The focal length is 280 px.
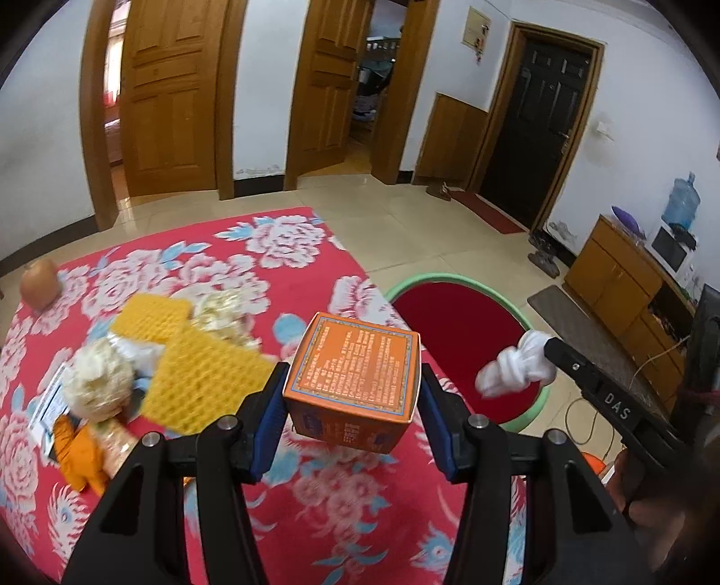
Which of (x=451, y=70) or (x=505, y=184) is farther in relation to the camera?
(x=505, y=184)

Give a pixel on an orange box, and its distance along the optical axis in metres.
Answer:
(353, 369), 0.101 metres

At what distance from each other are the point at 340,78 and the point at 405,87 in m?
0.545

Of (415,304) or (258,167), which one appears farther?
(258,167)

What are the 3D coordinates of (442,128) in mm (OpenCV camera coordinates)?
(726, -1458, 1983)

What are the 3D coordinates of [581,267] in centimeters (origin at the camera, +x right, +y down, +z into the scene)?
(144.5, -19.7, 135.3)

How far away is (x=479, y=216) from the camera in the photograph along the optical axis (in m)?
2.081

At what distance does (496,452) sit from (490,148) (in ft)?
9.780

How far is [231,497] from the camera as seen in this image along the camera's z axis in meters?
0.044

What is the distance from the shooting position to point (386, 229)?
1.596 m

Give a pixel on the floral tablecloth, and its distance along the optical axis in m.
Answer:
(270, 270), 0.315 m

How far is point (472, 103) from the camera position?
74.93 inches

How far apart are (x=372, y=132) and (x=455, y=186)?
4.393ft

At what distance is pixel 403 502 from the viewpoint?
0.157 m

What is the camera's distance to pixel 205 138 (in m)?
1.387

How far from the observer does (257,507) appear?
0.451 ft

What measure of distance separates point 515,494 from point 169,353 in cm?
28.6

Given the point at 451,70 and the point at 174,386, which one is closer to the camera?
the point at 174,386

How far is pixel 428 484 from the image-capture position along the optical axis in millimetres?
169
